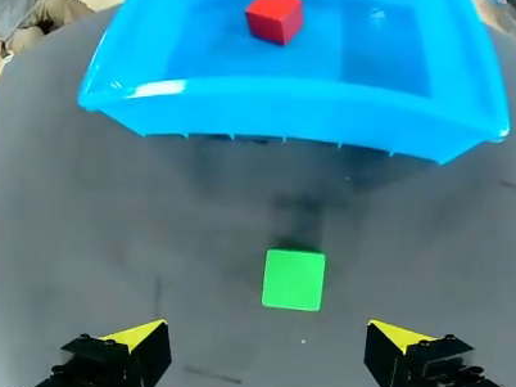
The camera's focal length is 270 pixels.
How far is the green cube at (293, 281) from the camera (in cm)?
14.0
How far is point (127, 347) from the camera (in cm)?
6.9
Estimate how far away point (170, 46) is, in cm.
17.3
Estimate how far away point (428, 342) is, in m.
0.078
